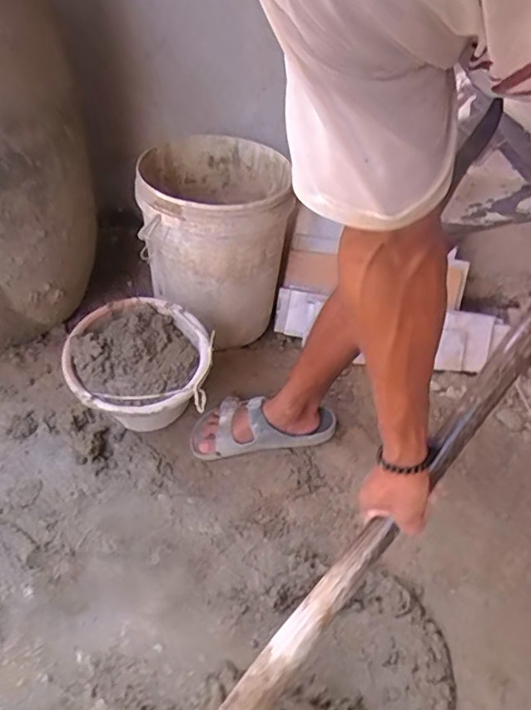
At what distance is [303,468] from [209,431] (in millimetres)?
192

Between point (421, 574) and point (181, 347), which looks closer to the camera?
point (421, 574)

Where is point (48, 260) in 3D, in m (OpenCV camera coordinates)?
(-0.428, -0.186, 1.099)

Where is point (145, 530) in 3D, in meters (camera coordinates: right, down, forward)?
(-0.217, 0.317, 1.006)

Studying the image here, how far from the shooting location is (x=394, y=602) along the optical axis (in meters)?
0.84

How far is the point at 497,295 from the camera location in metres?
1.52

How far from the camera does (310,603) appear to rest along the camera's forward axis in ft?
2.06

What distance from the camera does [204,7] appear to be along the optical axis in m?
1.22

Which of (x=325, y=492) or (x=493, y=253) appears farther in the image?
(x=493, y=253)

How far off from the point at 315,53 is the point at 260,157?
1.01 meters

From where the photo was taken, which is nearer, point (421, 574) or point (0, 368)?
point (421, 574)

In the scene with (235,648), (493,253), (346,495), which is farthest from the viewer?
(493,253)

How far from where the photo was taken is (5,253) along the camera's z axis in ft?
3.44

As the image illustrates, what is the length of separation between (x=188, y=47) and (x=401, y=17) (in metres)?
1.13

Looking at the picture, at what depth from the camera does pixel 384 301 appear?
46.3cm

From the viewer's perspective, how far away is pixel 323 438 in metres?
1.06

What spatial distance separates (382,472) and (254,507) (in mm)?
459

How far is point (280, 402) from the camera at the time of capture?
1006 millimetres

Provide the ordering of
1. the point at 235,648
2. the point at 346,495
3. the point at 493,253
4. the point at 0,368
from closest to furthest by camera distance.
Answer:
the point at 235,648 → the point at 346,495 → the point at 0,368 → the point at 493,253

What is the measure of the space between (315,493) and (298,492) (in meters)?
0.03

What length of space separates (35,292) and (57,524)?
1.472ft

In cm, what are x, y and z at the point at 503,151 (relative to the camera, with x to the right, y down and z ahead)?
(25.4, -21.8, 59.6)

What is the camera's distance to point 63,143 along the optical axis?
1127 mm
